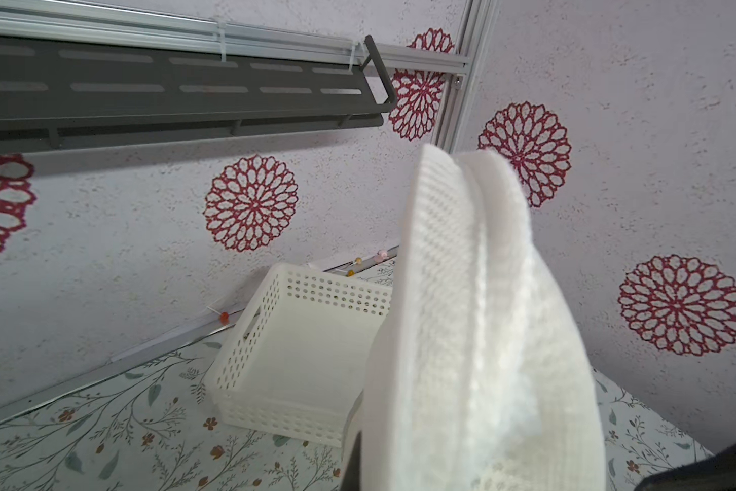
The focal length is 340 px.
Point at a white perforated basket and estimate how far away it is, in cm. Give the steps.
Pixel: (283, 381)
Edge pixels: (267, 431), (321, 272)
Span in pixels = sqrt((321 - 267)^2 + (431 - 272)^2) = 168 px
Actual span ≈ 26.6 cm
Distance from the camera = focal length * actual span / span in pixels = 340 * 26.6 / 168 = 53.8 cm
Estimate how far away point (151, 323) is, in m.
0.548
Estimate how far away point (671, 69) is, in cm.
51.4
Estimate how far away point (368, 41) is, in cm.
51.1
